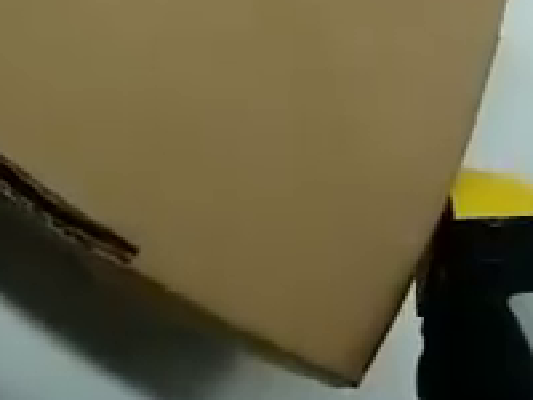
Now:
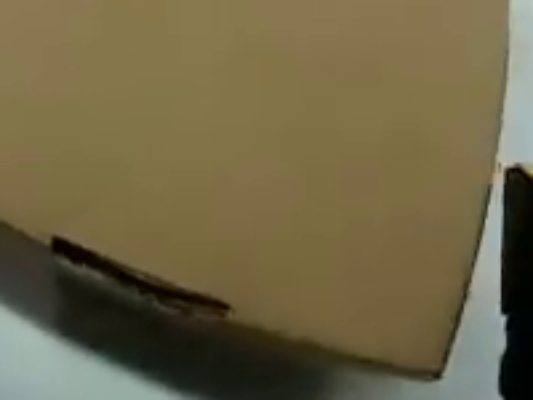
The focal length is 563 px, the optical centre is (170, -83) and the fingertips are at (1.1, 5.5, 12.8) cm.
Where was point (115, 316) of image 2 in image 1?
[0, 226]
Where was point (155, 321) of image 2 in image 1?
[46, 244]
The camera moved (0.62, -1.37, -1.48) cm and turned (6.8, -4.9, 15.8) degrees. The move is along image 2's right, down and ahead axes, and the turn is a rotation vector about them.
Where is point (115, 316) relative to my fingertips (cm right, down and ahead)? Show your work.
In image 1: (0, 226)
Lens distortion: too large to triangulate
Estimated depth ≈ 16.4 cm
Right of the camera ≈ -2.0 cm
Down from the camera ≈ 14.3 cm
Offset = (right, down, depth) − fingertips = (-2.0, 14.3, 16.4) − (1.1, 5.5, 12.8) = (-3.1, 8.8, 3.6) cm
Would closing now pinch that exact spot? no
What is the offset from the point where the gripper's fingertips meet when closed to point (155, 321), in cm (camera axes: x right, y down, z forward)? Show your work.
In image 1: (46, 244)
Lens distortion: too large to triangulate
Estimated depth ≈ 15.9 cm
Right of the camera ≈ -0.5 cm
Down from the camera ≈ 14.1 cm
Offset = (right, down, depth) − fingertips = (-0.5, 14.1, 15.9) − (1.1, 5.5, 12.8) = (-1.6, 8.6, 3.1) cm
Would closing now pinch that exact spot? no
